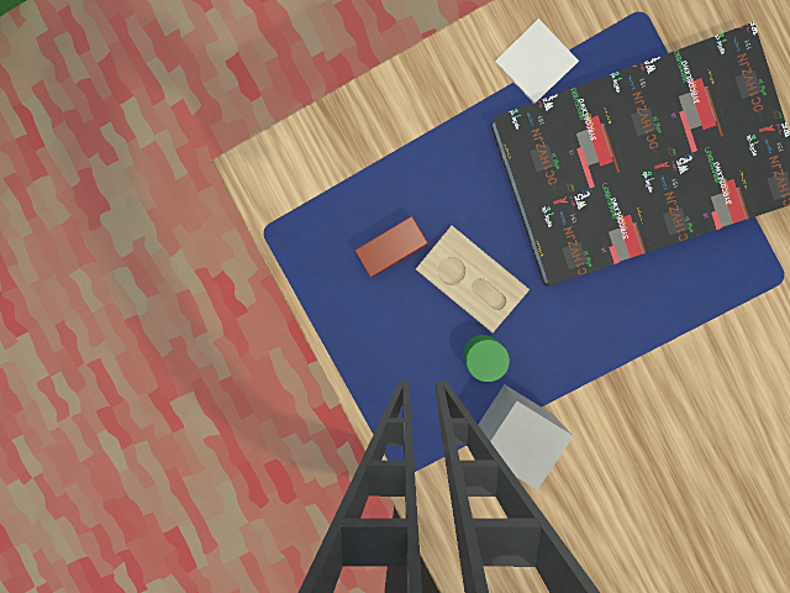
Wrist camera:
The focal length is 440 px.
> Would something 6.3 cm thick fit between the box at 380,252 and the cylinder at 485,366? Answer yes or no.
yes
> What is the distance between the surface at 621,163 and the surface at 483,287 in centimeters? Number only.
17.2
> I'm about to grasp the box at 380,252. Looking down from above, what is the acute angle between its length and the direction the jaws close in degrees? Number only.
31
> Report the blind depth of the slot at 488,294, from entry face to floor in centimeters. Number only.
0.7
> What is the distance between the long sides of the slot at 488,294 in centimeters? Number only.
1.7
